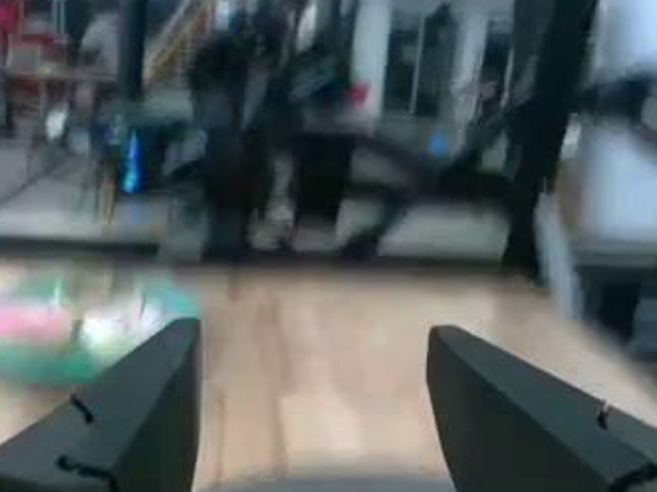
depth check: the spot at <278, 290> beyond the spot at <469, 364>? -> yes
depth check: the spot at <108, 385> beyond the spot at <509, 177>? -> no
depth check: the spot at <399, 292> beyond the spot at <191, 371>? -> yes
What depth would a depth sensor at the camera report for the spot at <14, 389>? Use a full sentence. -> Looking through the camera, the spot at <14, 389> is about 40.3 centimetres away.
